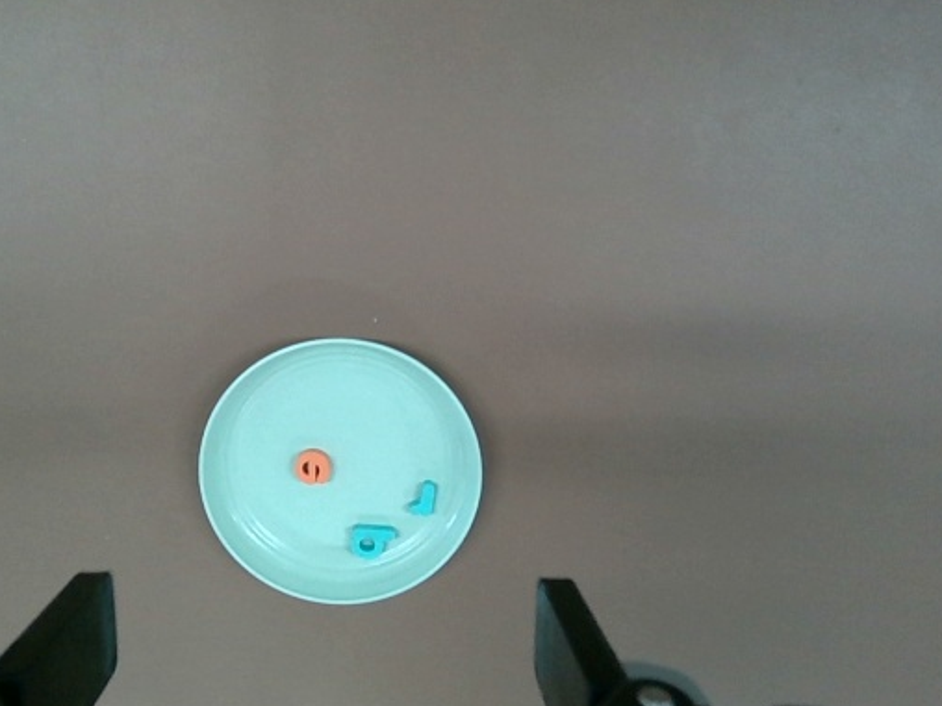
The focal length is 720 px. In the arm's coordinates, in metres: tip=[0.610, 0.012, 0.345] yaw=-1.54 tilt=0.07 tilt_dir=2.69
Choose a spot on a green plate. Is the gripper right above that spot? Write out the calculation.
Green plate: at (267, 438)
Spot straight below the gripper: (374, 330)
Error right in the picture ≈ -0.077 m
Error up in the picture ≈ -0.078 m
Picture right, in the arm's axes = (cos(yaw), sin(yaw)) = (cos(-1.54), sin(-1.54)) = (0.031, -1.000)
Picture up, in the arm's axes = (-sin(yaw), cos(yaw)) = (1.000, 0.031)
Move = error right × picture right + error up × picture up = -0.077 × (0.031, -1.000) + (-0.078) × (1.000, 0.031) = (-0.080, 0.075) m
Target = tip + move = (0.610, 0.012) + (-0.080, 0.075) = (0.530, 0.087) m
Length of the move = √((-0.080)² + 0.075²) = 0.110 m
Lined up (within 0.02 m)? 0.110 ≥ 0.02, so no
